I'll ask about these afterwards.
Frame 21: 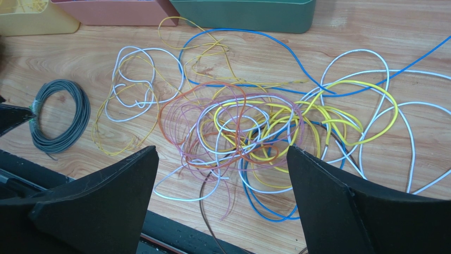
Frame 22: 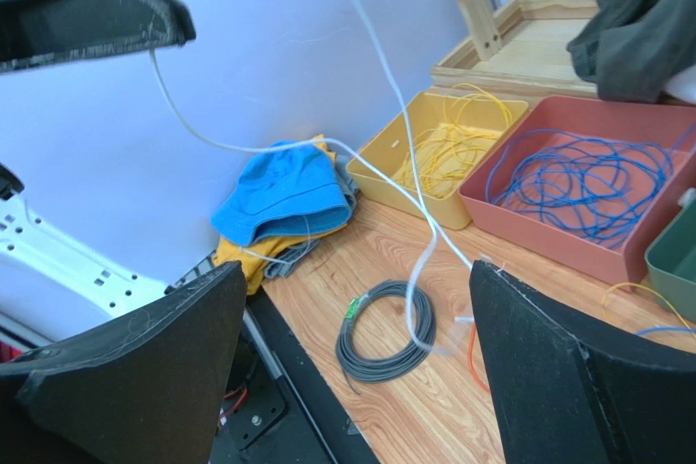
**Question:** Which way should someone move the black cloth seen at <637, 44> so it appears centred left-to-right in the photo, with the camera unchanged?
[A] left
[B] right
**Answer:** A

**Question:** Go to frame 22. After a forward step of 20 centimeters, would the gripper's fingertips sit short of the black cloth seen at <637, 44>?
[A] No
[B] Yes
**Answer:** B

